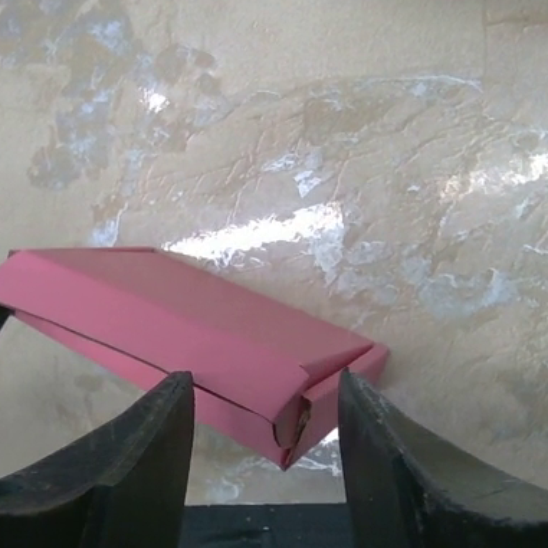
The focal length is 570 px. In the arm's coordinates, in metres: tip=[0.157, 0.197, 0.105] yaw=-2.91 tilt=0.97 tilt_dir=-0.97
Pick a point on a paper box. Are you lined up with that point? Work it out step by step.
Paper box: pixel (147, 315)
Where the gripper would land if lowered vertically: (294, 379)
Error right in the picture ≈ -0.052 m
Error up in the picture ≈ 0.019 m
Picture right, in the arm's axes = (cos(yaw), sin(yaw)) = (cos(-2.91), sin(-2.91)) = (-0.973, -0.230)
Picture up, in the arm's axes = (-sin(yaw), cos(yaw)) = (0.230, -0.973)
Move = error right · picture right + error up · picture up = -0.052 · (-0.973, -0.230) + 0.019 · (0.230, -0.973) = (0.055, -0.007) m
Target = tip + move = (0.157, 0.197) + (0.055, -0.007) = (0.212, 0.190) m
Distance to move = √(0.055² + (-0.007)²) = 0.055 m
Lined up (within 0.02 m)? 0.055 ≥ 0.02, so no
